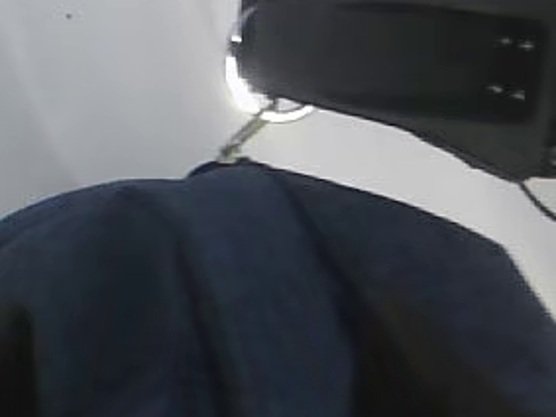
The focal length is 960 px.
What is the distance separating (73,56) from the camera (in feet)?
1.200

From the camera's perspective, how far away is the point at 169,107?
0.385 metres

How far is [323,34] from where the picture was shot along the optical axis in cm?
21.3

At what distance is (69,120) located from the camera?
14.00 inches

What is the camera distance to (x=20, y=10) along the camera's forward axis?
357 millimetres

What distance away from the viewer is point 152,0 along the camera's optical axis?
0.397 meters

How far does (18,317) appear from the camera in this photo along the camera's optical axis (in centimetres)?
11.3

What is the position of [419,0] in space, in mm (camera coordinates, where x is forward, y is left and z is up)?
(215, -31, 46)

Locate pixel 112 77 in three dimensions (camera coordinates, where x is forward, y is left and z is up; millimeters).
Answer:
(373, 65, 51)

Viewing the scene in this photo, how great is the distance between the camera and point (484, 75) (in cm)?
22.7

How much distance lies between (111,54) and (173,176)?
5.5 centimetres

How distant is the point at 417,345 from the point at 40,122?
0.266m

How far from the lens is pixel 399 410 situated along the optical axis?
0.103 metres

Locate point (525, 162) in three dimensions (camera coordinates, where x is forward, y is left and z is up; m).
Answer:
(0.232, -0.057, 0.011)
